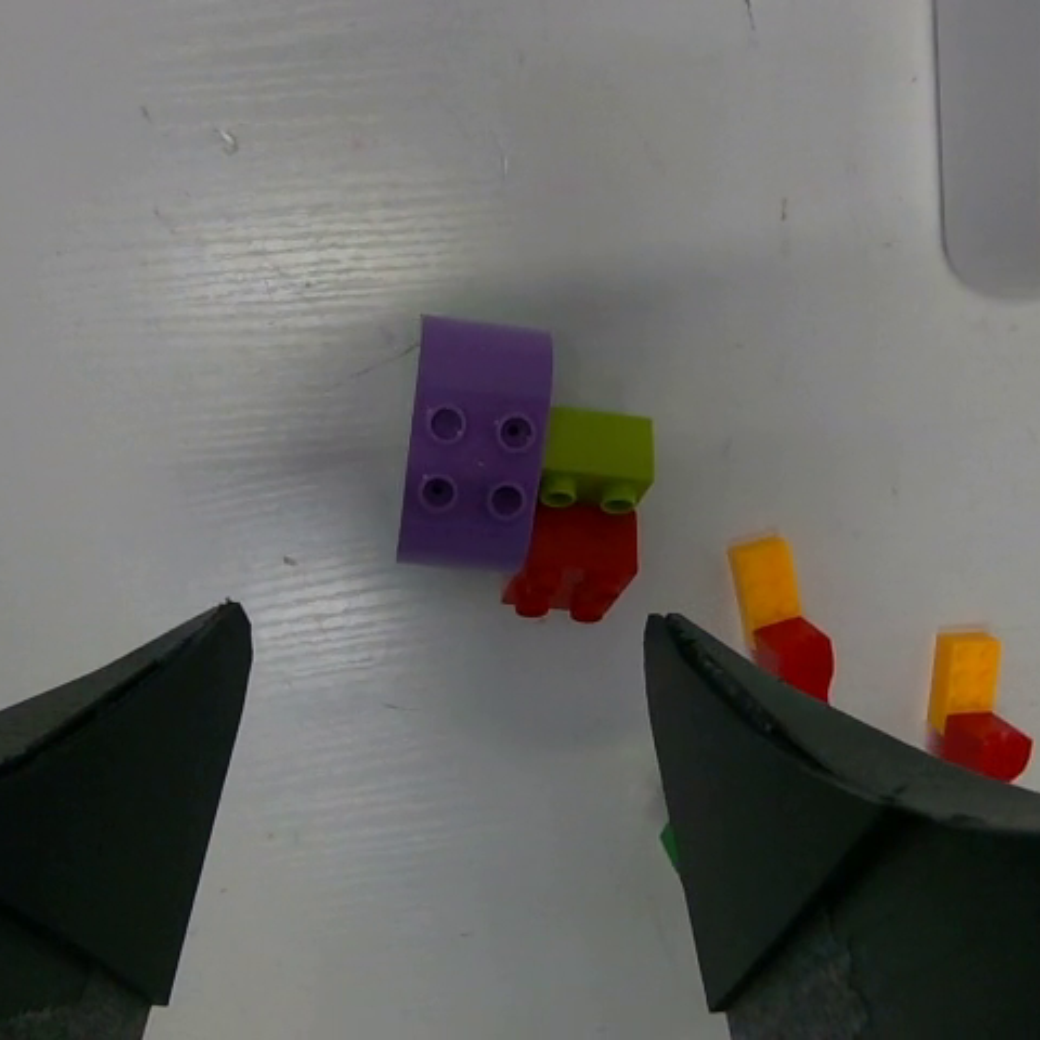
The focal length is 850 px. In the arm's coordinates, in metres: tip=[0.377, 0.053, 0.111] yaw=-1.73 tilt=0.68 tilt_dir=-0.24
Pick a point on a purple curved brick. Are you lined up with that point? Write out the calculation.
Purple curved brick: at (477, 445)
Where the gripper would land if lowered vertically: (440, 549)
Gap right in the picture ≈ 0.009 m
Gap up in the picture ≈ 0.026 m
Picture right, in the arm's axes = (cos(yaw), sin(yaw)) = (cos(-1.73), sin(-1.73)) = (-0.159, -0.987)
Picture up, in the arm's axes = (-sin(yaw), cos(yaw)) = (0.987, -0.159)
Move = gap right * picture right + gap up * picture up = 0.009 * (-0.159, -0.987) + 0.026 * (0.987, -0.159) = (0.024, -0.013) m
Target = tip + move = (0.377, 0.053) + (0.024, -0.013) = (0.401, 0.040) m
Distance to move = sqrt(0.024^2 + (-0.013)^2) = 0.027 m
Lined up (within 0.02 m)? 0.027 >= 0.02, so no
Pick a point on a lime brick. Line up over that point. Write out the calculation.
Lime brick: at (596, 456)
Where the gripper would land if lowered vertically: (440, 549)
Gap right in the picture ≈ 0.041 m
Gap up in the picture ≈ 0.022 m
Picture right, in the arm's axes = (cos(yaw), sin(yaw)) = (cos(-1.73), sin(-1.73)) = (-0.159, -0.987)
Picture up, in the arm's axes = (-sin(yaw), cos(yaw)) = (0.987, -0.159)
Move = gap right * picture right + gap up * picture up = 0.041 * (-0.159, -0.987) + 0.022 * (0.987, -0.159) = (0.015, -0.044) m
Target = tip + move = (0.377, 0.053) + (0.015, -0.044) = (0.392, 0.009) m
Distance to move = sqrt(0.015^2 + (-0.044)^2) = 0.046 m
Lined up already (within 0.02 m)? 0.046 >= 0.02, so no
